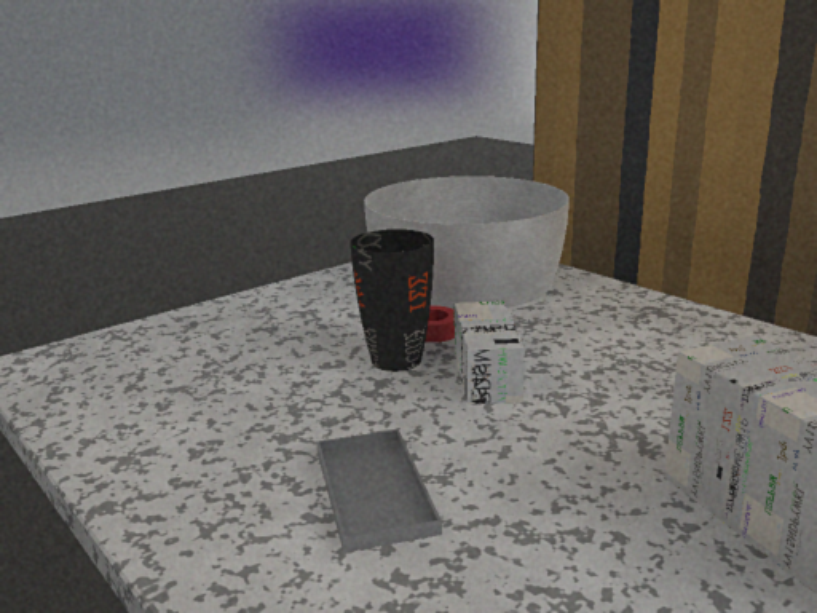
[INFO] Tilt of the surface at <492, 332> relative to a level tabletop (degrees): 0
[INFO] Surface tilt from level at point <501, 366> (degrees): 90
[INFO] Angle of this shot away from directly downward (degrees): 69
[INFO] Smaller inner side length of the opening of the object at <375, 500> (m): 0.06
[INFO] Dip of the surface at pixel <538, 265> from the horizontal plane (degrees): 80
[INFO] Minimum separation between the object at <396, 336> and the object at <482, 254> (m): 0.08
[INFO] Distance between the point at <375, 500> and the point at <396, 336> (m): 0.20
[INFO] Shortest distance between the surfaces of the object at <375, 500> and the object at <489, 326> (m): 0.08
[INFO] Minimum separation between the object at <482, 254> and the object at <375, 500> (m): 0.27
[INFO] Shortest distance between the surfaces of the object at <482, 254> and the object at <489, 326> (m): 0.09
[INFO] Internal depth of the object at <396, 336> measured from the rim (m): 0.11
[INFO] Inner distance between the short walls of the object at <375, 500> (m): 0.12
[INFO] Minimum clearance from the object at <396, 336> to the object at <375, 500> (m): 0.12
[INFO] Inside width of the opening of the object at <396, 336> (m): 0.07
